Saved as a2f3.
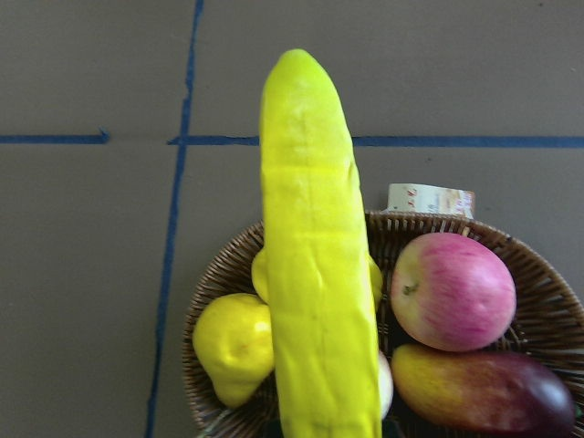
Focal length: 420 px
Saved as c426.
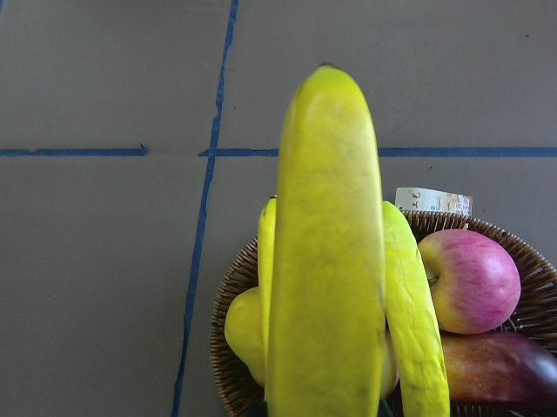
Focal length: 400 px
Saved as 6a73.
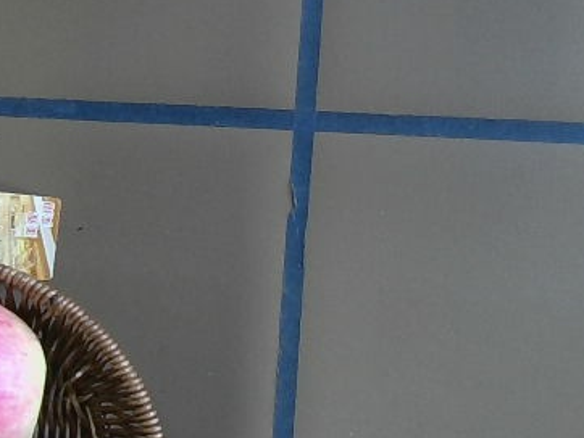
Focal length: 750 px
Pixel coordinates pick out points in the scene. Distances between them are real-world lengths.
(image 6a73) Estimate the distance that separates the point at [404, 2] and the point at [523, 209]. About 4.5 inches.
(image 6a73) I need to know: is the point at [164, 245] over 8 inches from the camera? Yes.
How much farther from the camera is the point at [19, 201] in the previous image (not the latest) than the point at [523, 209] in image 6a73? 6.6 inches.
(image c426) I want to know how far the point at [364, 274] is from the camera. About 4.5 inches.
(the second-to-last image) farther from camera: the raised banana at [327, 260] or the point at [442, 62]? The point at [442, 62].
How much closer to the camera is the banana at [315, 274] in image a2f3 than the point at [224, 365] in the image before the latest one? 10.3 inches.
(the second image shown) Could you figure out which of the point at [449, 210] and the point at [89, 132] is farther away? The point at [89, 132].
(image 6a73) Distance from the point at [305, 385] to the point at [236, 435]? About 1.7 inches.
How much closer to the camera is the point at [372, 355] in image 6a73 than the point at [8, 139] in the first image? 4.7 inches.
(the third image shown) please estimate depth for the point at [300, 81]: About 14.3 inches.
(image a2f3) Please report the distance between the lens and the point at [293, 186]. About 4.7 inches.
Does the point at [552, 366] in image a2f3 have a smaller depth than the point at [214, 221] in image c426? Yes.
